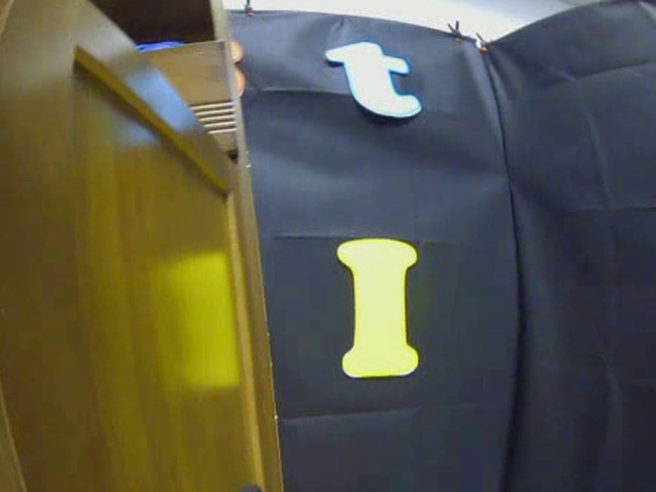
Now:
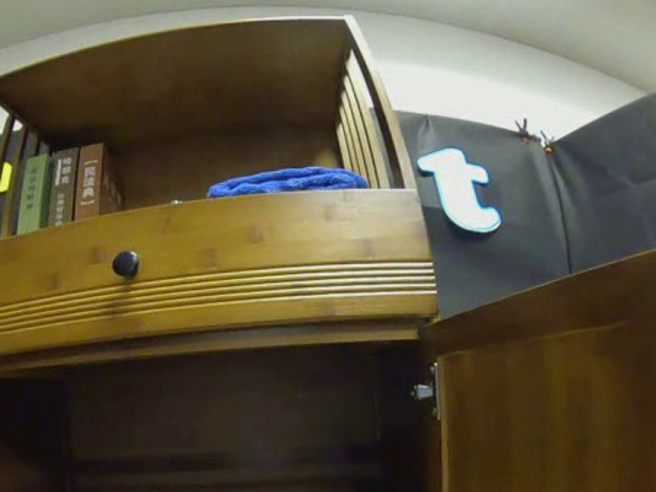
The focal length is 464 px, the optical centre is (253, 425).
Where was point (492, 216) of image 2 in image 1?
[411, 103]
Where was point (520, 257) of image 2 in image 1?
[444, 141]
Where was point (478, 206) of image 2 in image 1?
[394, 93]
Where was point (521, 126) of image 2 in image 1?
[453, 28]
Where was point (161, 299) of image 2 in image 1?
out of view
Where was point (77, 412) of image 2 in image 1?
out of view
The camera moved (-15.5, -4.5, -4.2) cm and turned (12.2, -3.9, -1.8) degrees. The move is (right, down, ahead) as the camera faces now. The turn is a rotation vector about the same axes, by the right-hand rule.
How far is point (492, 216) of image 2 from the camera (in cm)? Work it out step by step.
Match in image 1: (411, 103)
Lens distortion: too large to triangulate
Depth ≈ 92.5 cm
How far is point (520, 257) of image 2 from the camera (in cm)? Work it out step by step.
Match in image 1: (444, 141)
Lens distortion: too large to triangulate
Depth ≈ 93.6 cm
